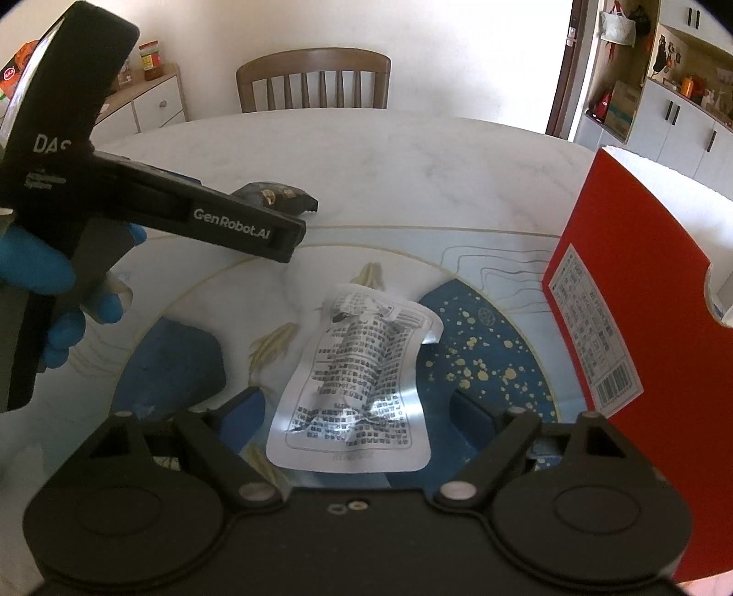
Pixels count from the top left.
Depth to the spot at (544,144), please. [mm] 367 mm.
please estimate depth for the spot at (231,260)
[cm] 20.3 cm.
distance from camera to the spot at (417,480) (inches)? 4.8 in.
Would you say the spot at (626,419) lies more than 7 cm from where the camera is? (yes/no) Yes.
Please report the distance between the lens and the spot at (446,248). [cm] 22.0 cm.
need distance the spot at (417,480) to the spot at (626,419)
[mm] 106 mm.
